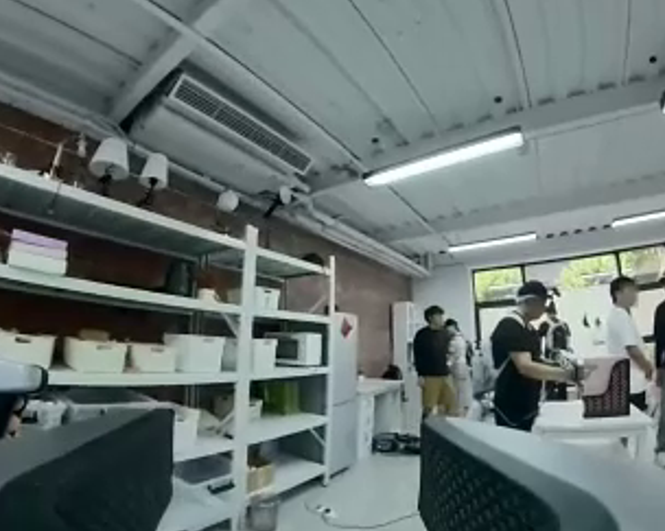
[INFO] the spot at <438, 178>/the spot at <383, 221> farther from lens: the spot at <383, 221>
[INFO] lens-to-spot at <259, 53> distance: 1.81 m
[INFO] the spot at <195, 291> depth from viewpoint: 1.95 m
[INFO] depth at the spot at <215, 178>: 2.71 m
